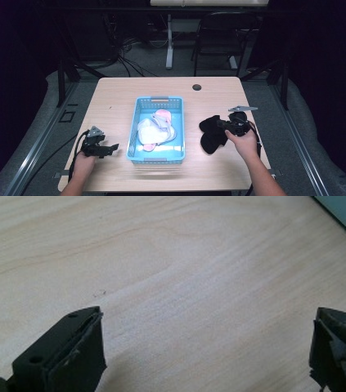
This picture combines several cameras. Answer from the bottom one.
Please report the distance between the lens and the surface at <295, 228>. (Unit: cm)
About 15.0 cm.

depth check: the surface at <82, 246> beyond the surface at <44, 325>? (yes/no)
Yes.

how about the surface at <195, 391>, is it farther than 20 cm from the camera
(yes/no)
No.

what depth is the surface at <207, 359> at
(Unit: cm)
About 11.6 cm.

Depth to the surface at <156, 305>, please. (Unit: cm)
About 12.8 cm.

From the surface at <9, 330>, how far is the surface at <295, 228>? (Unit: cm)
About 15.1 cm.

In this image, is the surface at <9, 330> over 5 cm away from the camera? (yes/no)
Yes.

